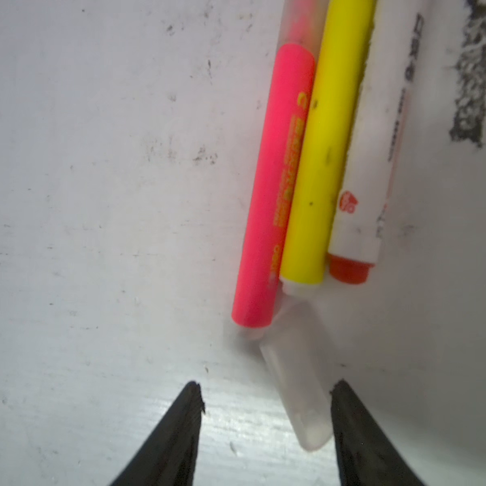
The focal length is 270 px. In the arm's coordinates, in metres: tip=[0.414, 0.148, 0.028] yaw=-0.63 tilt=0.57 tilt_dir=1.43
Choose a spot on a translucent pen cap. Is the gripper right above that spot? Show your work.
Translucent pen cap: at (296, 379)
Spot straight below the gripper: (276, 373)
Error right in the picture ≈ 0.008 m
Error up in the picture ≈ -0.001 m
Picture right, in the arm's axes = (cos(yaw), sin(yaw)) = (cos(-0.63), sin(-0.63)) = (0.808, -0.589)
Picture up, in the arm's axes = (-sin(yaw), cos(yaw)) = (0.589, 0.808)
Move = error right × picture right + error up × picture up = 0.008 × (0.808, -0.589) + (-0.001) × (0.589, 0.808) = (0.006, -0.006) m
Target = tip + move = (0.414, 0.148) + (0.006, -0.006) = (0.420, 0.142) m
Length of the move = √(0.006² + (-0.006)²) = 0.008 m
Lined up (within 0.02 m)? 0.008 < 0.02, so yes
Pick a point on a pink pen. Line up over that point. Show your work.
Pink pen: at (271, 189)
Spot straight below the gripper: (276, 373)
Error right in the picture ≈ 0.002 m
Error up in the picture ≈ 0.067 m
Picture right, in the arm's axes = (cos(yaw), sin(yaw)) = (cos(-0.63), sin(-0.63)) = (0.808, -0.589)
Picture up, in the arm's axes = (-sin(yaw), cos(yaw)) = (0.589, 0.808)
Move = error right × picture right + error up × picture up = 0.002 × (0.808, -0.589) + 0.067 × (0.589, 0.808) = (0.041, 0.053) m
Target = tip + move = (0.414, 0.148) + (0.041, 0.053) = (0.455, 0.201) m
Length of the move = √(0.041² + 0.053²) = 0.067 m
Lined up to begin with (within 0.02 m)? 0.067 ≥ 0.02, so no
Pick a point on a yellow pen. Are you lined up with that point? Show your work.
Yellow pen: at (325, 147)
Spot straight below the gripper: (276, 373)
Error right in the picture ≈ 0.021 m
Error up in the picture ≈ 0.078 m
Picture right, in the arm's axes = (cos(yaw), sin(yaw)) = (cos(-0.63), sin(-0.63)) = (0.808, -0.589)
Picture up, in the arm's axes = (-sin(yaw), cos(yaw)) = (0.589, 0.808)
Move = error right × picture right + error up × picture up = 0.021 × (0.808, -0.589) + 0.078 × (0.589, 0.808) = (0.063, 0.051) m
Target = tip + move = (0.414, 0.148) + (0.063, 0.051) = (0.477, 0.199) m
Length of the move = √(0.063² + 0.051²) = 0.081 m
Lined up (within 0.02 m)? 0.081 ≥ 0.02, so no
